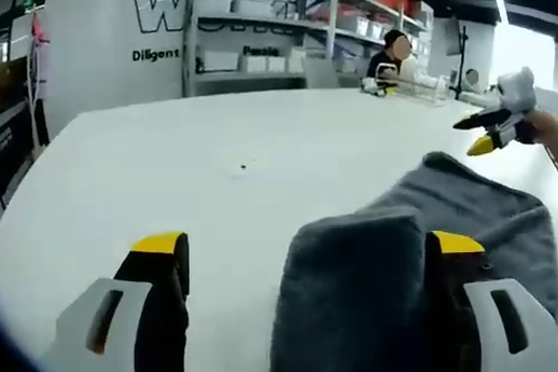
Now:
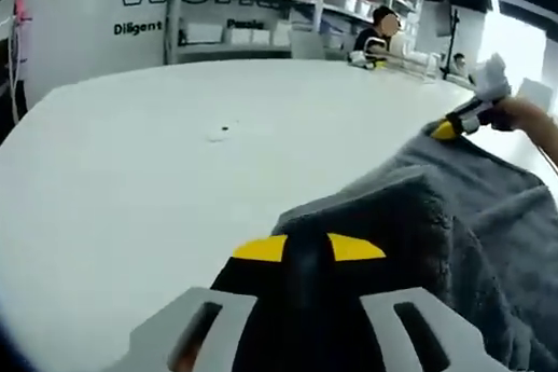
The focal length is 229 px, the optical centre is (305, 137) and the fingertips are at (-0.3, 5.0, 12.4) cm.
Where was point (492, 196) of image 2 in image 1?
[482, 222]
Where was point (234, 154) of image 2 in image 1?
[250, 189]
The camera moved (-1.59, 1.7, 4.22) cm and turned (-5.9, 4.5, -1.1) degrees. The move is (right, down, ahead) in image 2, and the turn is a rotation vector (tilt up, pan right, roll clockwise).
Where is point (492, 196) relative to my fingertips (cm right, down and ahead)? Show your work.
Match in image 1: (482, 222)
Lens distortion: too large to triangulate
Depth by eye ~ 21.1 cm
Right of the camera ~ 23.8 cm
Down from the camera ~ 7.6 cm
Offset = (right, down, depth) - fingertips = (23.8, 7.6, 21.1) - (-0.3, 5.0, 12.4) = (24.1, 2.6, 8.7) cm
Between the fingers? no
